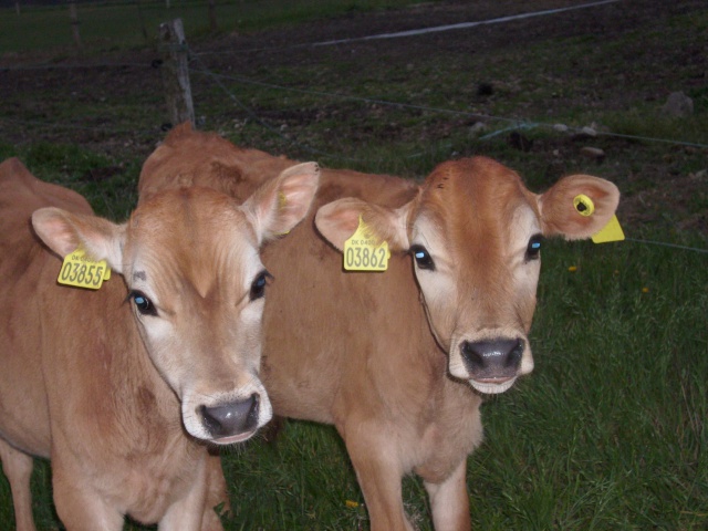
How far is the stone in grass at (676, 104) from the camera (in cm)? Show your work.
Edges: (662, 106), (693, 106)
True span: about 31.3 cm
Apparent span = 693 - 662 = 31 px
Focal length: about 920 px
Depth = focal length * true span / apparent span = 920 * 31.3 / 31 = 928.9 cm
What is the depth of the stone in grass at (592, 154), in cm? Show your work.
Edges: (581, 147), (604, 158)
True span: about 22.4 cm
Apparent span = sqrt((604 - 581)^2 + (158 - 147)^2) = 25 px
Depth = focal length * true span / apparent span = 920 * 22.4 / 25 = 824.3 cm
